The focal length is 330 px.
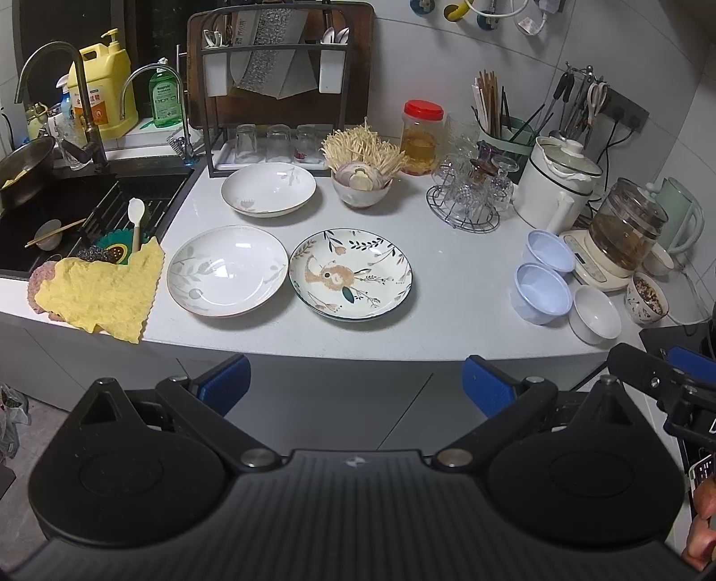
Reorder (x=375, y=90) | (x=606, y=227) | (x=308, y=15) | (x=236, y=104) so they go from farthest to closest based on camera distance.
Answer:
(x=375, y=90), (x=236, y=104), (x=606, y=227), (x=308, y=15)

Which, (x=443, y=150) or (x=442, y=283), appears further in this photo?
(x=443, y=150)

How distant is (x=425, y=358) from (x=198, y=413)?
393 mm

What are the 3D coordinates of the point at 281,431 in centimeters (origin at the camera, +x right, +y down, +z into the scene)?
(-16.6, 32.8, 67.3)

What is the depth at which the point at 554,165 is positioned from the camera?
1.916 ft

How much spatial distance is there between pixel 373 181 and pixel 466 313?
27.3 cm

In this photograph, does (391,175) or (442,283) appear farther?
(391,175)

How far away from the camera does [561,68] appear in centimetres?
62.0

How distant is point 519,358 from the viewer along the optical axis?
0.455 m

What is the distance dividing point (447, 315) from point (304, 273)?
0.226 m

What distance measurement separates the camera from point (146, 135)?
0.744 metres

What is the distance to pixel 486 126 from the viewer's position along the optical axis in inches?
26.70

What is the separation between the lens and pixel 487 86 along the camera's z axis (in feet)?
2.008

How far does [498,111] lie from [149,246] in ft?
2.602

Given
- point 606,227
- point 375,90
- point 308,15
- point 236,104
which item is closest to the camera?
point 308,15

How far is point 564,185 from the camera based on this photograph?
588mm

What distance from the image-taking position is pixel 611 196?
0.535 meters

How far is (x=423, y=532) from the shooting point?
41 mm

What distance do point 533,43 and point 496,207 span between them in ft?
1.480

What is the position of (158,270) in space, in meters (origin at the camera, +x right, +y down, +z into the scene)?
(-0.326, -0.019, 0.482)

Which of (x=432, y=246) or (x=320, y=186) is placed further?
(x=320, y=186)

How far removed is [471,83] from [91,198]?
3.484 ft

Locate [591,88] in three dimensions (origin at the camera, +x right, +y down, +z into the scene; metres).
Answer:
(0.543, -0.448, 0.535)
